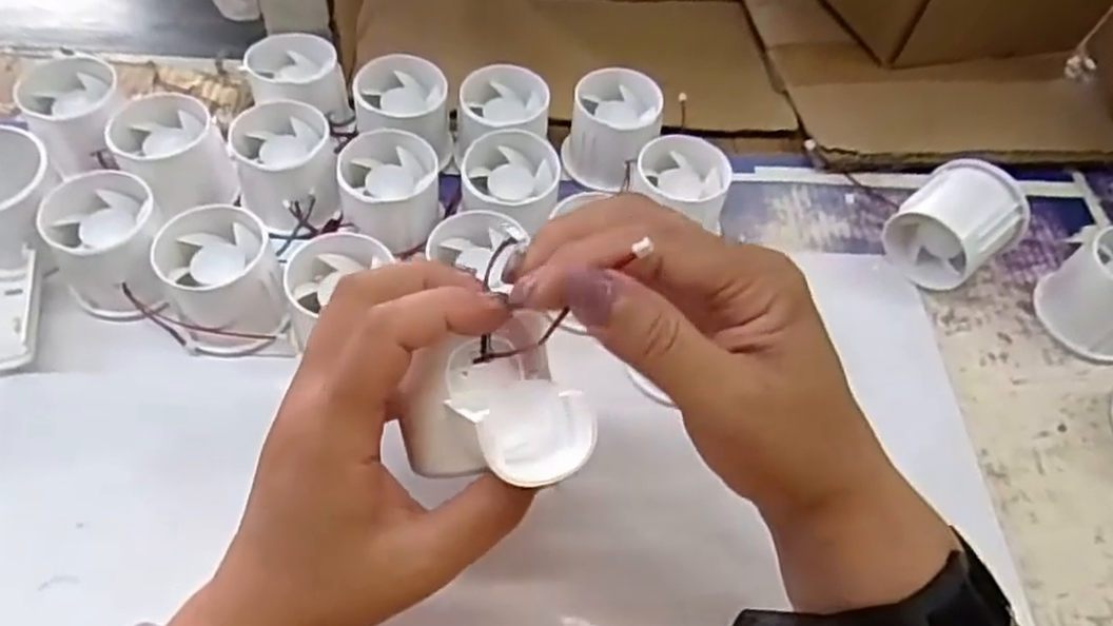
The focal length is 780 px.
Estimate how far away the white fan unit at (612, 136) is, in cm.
45.9
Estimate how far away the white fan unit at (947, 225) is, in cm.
42.7
